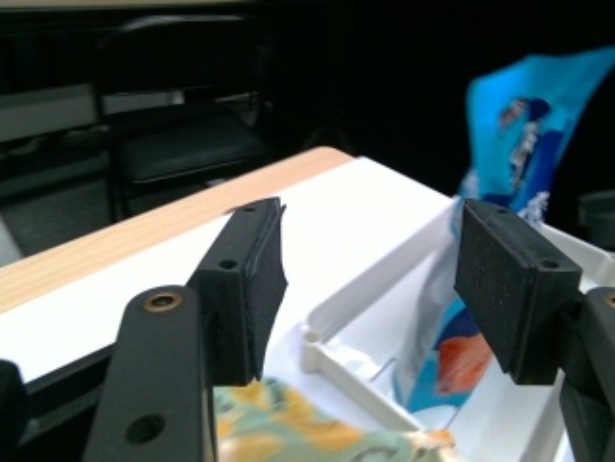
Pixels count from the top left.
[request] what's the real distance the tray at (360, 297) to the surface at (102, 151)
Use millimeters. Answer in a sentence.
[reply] Between the tray at (360, 297) and the surface at (102, 151), the distance is 913 mm.
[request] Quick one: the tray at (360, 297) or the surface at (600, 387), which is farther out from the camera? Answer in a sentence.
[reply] Of the surface at (600, 387) and the tray at (360, 297), the more distant from the viewpoint is the tray at (360, 297).
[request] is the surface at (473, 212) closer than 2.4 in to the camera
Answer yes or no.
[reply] No
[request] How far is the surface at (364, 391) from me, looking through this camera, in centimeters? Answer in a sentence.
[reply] The surface at (364, 391) sits 31 cm from the camera.
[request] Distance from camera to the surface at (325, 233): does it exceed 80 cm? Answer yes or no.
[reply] No
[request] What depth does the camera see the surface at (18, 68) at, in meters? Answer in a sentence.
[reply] From the viewpoint of this photo, the surface at (18, 68) is 1.48 m away.
